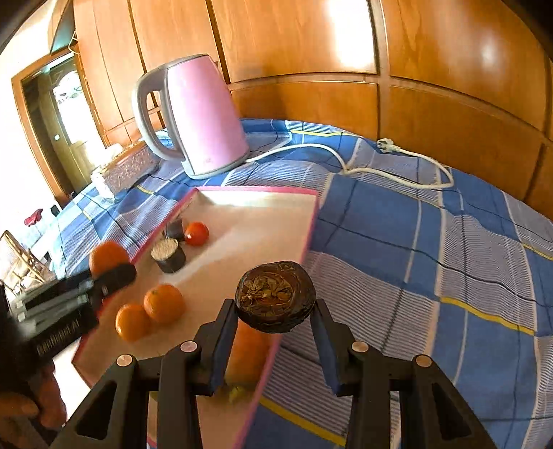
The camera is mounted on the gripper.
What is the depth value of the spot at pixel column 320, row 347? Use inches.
3.4in
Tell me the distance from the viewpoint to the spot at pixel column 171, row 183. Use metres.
0.436m
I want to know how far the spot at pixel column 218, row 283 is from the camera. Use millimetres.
215mm
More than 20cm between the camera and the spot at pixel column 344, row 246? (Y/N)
Y
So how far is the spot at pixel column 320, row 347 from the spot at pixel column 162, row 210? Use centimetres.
36.0cm
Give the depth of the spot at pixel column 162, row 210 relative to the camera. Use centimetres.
35.7cm
